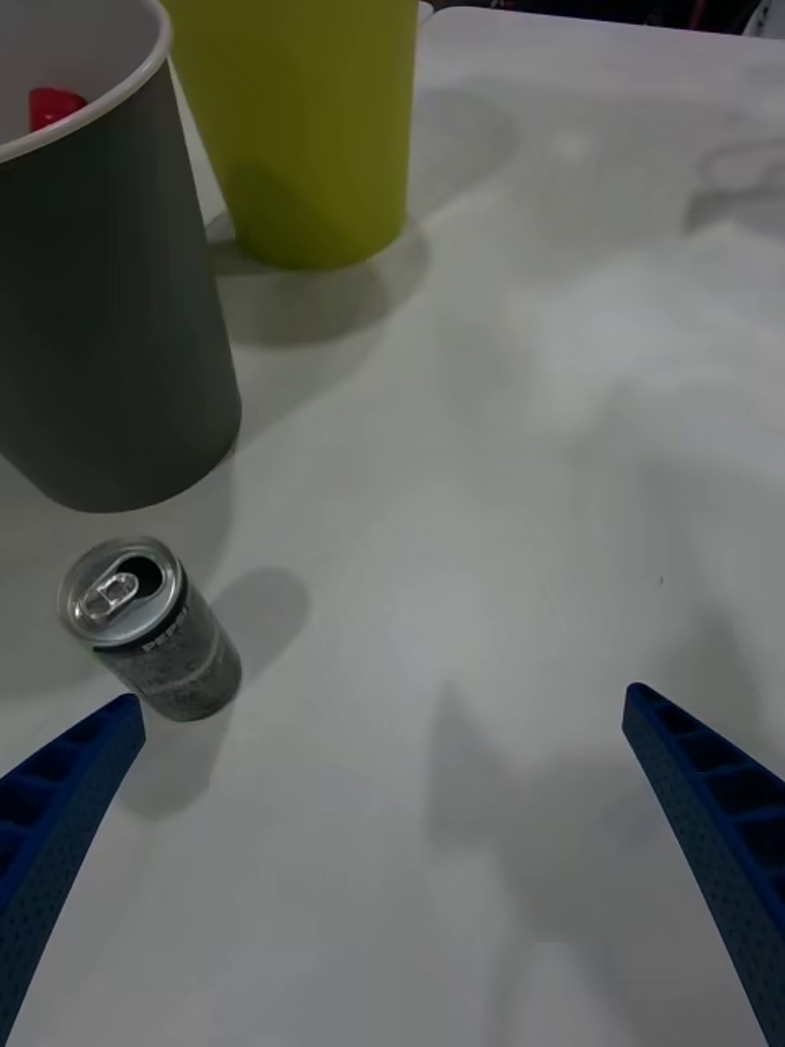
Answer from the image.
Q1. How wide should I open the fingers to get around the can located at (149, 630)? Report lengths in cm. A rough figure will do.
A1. about 5 cm

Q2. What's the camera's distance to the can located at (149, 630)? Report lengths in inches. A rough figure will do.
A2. about 10 in

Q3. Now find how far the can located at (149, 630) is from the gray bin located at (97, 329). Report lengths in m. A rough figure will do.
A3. about 0.15 m

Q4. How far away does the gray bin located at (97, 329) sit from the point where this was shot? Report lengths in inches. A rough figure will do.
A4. about 12 in

